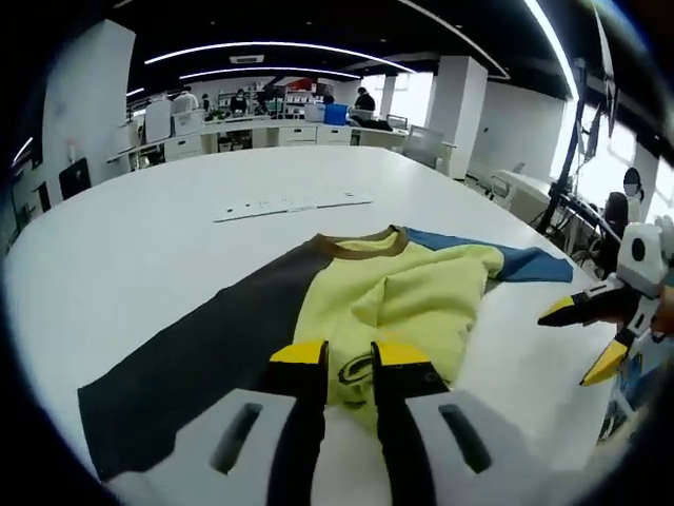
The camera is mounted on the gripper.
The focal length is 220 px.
- Is the point at <271, 92> nearer to the point the photo was taken from than the point at <437, 93>? Return a boolean.
- False
- Let me know how far beyond the point at <431, 224> the point at <244, 157> sits along the viewing direction. Use inches. Reply in plain English.
- The point at <244, 157> is 10.2 inches farther back.
- how far away is the point at <271, 92> from the point at <161, 180>
Use inches. Reply in plain English.
- The distance is about 213.1 inches.
